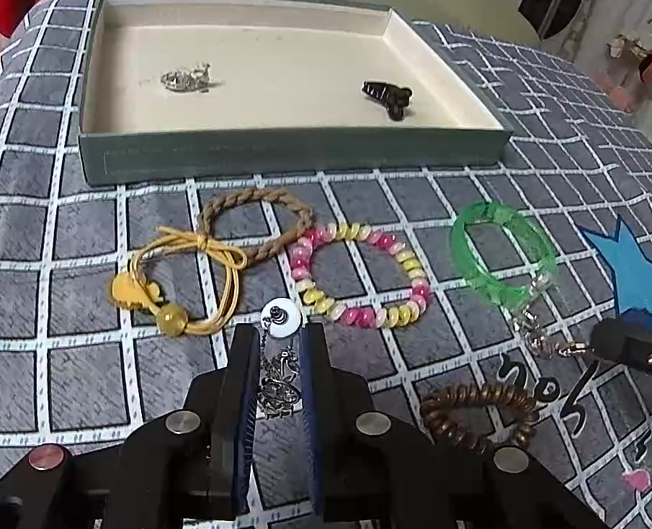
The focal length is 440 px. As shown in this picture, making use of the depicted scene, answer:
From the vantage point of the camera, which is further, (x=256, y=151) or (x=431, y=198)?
(x=431, y=198)

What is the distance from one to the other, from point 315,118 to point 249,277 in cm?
14.1

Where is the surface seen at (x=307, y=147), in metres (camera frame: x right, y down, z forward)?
(-0.010, -0.066, 0.248)

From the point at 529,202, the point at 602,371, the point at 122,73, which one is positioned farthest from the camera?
the point at 529,202

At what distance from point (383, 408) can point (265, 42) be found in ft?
1.04

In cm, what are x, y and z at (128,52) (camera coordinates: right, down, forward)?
(-15.6, -16.8, 30.0)

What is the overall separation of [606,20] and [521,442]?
8.675ft

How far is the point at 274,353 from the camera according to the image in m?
0.13

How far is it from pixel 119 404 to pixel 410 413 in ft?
0.41

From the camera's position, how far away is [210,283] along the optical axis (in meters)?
0.20

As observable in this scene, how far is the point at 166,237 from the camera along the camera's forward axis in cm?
19.8

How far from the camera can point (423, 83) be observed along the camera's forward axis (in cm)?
38.1

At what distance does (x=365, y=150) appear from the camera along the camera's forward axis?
26.6 centimetres

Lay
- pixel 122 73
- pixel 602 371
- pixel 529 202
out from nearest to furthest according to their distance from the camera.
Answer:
1. pixel 602 371
2. pixel 122 73
3. pixel 529 202

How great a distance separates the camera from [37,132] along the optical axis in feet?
0.74

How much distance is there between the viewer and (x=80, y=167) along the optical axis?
0.735 ft

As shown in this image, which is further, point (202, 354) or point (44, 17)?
point (44, 17)

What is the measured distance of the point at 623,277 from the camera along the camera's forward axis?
29.5 cm

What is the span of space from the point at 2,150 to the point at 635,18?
8.820 feet

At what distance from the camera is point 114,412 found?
156 millimetres

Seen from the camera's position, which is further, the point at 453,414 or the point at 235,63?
the point at 235,63

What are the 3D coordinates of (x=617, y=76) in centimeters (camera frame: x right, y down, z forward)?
(162.9, -96.2, 188.7)

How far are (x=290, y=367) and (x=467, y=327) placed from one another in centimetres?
12.8
